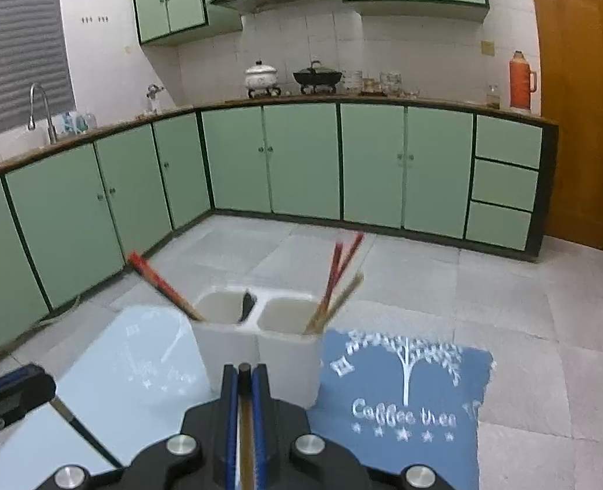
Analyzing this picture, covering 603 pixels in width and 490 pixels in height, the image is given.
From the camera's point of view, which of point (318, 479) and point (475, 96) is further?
point (475, 96)

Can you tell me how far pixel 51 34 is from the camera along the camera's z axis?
60.22 inches

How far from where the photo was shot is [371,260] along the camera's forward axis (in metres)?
1.80

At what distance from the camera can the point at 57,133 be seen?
1716 mm

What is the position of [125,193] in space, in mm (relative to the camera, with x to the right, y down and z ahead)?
(-904, -293, 1695)

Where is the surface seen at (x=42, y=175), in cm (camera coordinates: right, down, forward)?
(-110.2, -34.3, 123.7)

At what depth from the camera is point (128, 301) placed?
60.30 inches

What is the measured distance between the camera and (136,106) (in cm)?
230.3

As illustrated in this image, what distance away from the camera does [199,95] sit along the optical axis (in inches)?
106.87

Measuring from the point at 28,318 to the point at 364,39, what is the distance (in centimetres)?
252.2

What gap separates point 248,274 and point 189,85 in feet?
6.28

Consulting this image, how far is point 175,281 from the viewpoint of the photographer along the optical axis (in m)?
1.68

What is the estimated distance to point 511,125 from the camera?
1.50 metres

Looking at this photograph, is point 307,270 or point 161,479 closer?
point 161,479

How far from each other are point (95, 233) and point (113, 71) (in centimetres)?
133.0

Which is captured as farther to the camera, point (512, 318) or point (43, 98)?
point (43, 98)

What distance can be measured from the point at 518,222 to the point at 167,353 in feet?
6.13
